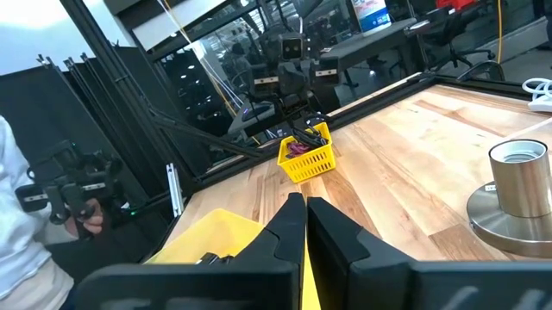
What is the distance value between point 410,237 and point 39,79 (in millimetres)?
2884

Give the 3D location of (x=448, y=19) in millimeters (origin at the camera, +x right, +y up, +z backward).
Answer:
(1274, 1054, -2127)

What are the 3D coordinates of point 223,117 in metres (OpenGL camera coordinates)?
(-0.753, 0.508, -3.644)

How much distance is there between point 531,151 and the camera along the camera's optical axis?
24.6cm

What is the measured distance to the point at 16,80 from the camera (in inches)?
81.37

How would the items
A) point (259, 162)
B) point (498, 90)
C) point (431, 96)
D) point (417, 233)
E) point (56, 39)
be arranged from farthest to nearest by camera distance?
1. point (56, 39)
2. point (259, 162)
3. point (431, 96)
4. point (498, 90)
5. point (417, 233)

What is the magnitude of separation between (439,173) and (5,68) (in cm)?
313.1

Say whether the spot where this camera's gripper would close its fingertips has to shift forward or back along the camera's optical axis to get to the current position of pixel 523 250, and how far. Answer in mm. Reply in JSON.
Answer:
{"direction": "forward", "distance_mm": 133}

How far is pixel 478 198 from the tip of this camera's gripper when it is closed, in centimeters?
28.3

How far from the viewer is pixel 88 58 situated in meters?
2.589

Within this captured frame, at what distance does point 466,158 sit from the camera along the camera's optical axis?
40.2cm

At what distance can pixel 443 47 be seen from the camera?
3.158m

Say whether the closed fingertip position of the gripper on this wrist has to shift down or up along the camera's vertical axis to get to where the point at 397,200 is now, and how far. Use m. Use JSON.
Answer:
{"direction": "down", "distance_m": 0.042}

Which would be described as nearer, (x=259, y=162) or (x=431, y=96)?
(x=431, y=96)

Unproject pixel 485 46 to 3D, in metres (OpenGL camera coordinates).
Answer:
(2.208, 1.194, -3.013)

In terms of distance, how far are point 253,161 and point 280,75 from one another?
1.007ft

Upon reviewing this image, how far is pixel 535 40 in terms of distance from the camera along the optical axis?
9.337 feet

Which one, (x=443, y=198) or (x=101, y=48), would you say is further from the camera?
(x=101, y=48)

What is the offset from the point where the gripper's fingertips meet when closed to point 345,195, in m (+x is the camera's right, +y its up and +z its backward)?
(0.093, -0.046, -0.347)

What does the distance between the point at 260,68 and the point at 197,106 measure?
323.7 centimetres

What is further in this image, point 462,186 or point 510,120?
point 510,120

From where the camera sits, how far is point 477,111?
1.655 feet

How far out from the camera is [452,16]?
211.9 cm

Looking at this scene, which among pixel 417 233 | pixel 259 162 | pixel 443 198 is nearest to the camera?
pixel 417 233

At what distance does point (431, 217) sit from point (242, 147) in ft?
1.784

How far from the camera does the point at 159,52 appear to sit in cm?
346.9

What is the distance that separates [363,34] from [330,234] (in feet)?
3.832
